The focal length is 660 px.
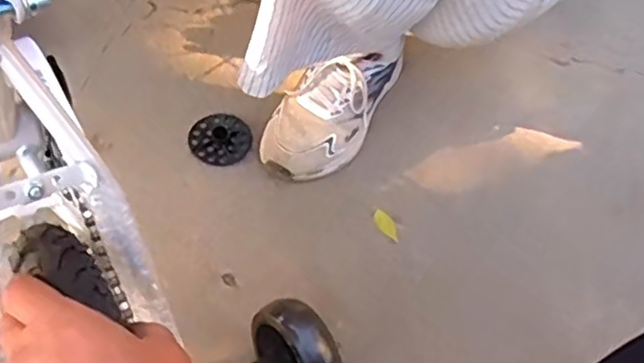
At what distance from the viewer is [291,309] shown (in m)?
0.63

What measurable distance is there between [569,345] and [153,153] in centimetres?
49.3

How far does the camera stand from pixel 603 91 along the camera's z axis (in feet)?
3.10

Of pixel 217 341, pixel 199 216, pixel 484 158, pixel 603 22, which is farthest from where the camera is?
pixel 603 22

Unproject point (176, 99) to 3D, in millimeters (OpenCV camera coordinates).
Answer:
(-187, -104, 830)

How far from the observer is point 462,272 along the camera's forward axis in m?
0.78

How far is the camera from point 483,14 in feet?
2.11

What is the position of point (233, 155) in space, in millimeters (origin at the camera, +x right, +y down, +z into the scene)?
(-107, -31, 792)

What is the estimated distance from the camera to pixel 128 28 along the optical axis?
2.859ft

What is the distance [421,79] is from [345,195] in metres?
0.19

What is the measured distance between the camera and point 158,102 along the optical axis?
82.6 cm

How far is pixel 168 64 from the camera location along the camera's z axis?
84.7 centimetres

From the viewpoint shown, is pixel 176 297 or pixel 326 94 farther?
pixel 326 94

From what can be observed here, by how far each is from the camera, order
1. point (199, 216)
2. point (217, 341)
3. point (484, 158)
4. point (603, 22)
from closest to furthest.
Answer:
point (217, 341) → point (199, 216) → point (484, 158) → point (603, 22)

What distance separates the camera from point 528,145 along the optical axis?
2.875ft

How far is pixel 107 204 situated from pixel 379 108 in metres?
0.49

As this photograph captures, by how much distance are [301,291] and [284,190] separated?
12.1 centimetres

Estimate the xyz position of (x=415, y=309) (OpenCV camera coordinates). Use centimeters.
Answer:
(9.7, 13.5, 74.7)

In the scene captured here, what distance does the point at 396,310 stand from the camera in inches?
29.26

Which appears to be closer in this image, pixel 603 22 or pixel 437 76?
pixel 437 76

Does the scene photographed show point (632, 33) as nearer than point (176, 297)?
No

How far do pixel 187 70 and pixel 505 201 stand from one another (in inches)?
16.71

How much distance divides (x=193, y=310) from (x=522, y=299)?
0.36m
